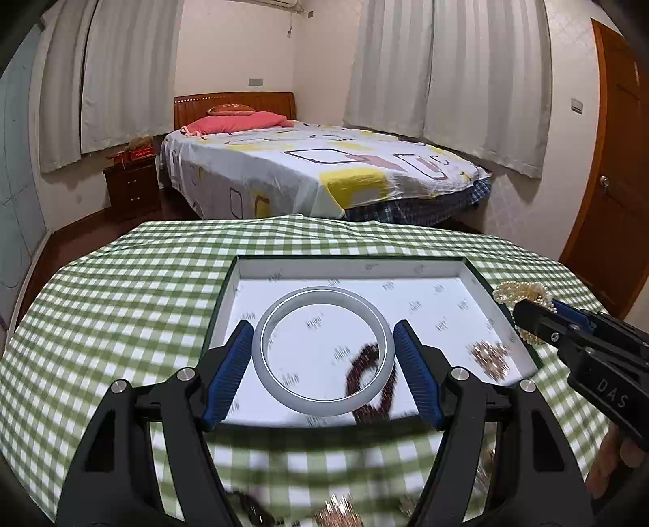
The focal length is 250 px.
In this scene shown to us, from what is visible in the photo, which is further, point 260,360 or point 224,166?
point 224,166

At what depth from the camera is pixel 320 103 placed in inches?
87.19

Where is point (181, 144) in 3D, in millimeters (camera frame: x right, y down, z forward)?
(-933, -766, 1303)

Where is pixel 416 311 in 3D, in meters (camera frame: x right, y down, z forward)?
(0.111, 0.060, 0.285)

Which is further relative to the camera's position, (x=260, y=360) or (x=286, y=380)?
(x=286, y=380)

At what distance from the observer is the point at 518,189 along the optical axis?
48.09 inches

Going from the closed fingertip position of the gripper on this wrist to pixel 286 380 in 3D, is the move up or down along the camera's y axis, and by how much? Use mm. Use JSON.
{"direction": "down", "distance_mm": 70}

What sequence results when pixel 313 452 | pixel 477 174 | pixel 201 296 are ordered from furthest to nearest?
pixel 477 174
pixel 201 296
pixel 313 452

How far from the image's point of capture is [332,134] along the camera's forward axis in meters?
1.456

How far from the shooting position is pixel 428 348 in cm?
9.1

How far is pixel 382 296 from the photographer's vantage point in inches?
12.00

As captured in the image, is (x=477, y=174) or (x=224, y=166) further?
(x=477, y=174)

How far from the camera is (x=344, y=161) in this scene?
68.0 centimetres

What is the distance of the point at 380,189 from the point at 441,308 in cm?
40.9

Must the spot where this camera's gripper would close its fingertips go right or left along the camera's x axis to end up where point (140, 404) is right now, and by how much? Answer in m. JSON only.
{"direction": "left", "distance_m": 0.062}

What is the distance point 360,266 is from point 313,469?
0.245 meters

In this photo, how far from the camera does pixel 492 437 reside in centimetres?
14.5

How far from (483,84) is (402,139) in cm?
78.7

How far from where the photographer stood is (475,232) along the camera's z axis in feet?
5.113

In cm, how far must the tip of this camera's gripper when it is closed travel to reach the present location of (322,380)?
10.2

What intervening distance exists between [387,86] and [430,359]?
206.6 centimetres

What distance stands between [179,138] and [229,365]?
6.357ft

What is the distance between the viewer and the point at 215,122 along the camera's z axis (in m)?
1.628

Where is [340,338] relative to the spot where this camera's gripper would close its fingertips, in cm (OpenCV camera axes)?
(1.6, 4.4, 11.7)

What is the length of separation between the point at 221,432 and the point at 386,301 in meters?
0.232

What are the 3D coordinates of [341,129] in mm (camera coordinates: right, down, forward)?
(142, -1138, 1932)

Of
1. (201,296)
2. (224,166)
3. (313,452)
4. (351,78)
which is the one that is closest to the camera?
(313,452)
